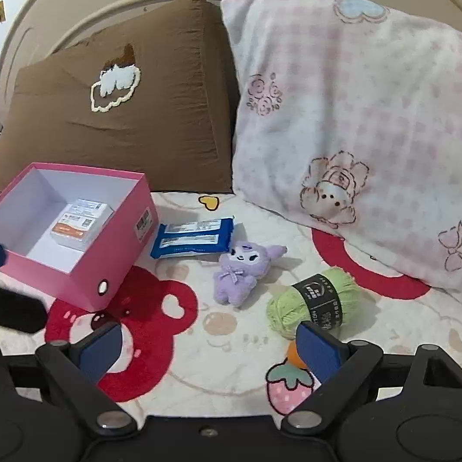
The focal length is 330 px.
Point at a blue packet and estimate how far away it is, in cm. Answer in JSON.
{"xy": [194, 238], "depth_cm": 48.1}
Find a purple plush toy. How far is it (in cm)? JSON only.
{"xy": [242, 272], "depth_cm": 43.8}
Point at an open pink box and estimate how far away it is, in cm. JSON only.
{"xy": [106, 266], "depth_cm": 43.0}
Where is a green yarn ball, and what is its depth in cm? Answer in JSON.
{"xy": [313, 300], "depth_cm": 35.9}
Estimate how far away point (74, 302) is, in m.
0.436
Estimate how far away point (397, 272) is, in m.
0.444
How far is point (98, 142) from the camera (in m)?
0.560
